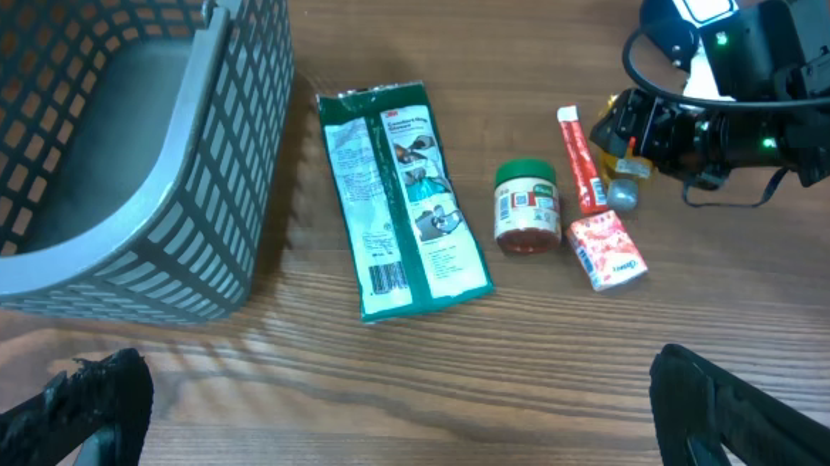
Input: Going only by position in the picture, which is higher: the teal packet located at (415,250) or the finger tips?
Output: the teal packet located at (415,250)
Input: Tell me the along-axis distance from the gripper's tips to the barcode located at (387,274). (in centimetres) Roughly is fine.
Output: 33 centimetres
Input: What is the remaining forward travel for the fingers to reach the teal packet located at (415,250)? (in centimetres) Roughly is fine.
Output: 35 centimetres
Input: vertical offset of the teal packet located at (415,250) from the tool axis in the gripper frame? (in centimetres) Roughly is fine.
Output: down: 18 centimetres
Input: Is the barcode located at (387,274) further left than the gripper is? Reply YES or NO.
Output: YES
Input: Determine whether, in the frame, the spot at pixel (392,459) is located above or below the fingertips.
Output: below
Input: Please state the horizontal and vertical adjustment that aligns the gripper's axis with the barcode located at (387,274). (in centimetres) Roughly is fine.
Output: left: 3 centimetres; down: 20 centimetres
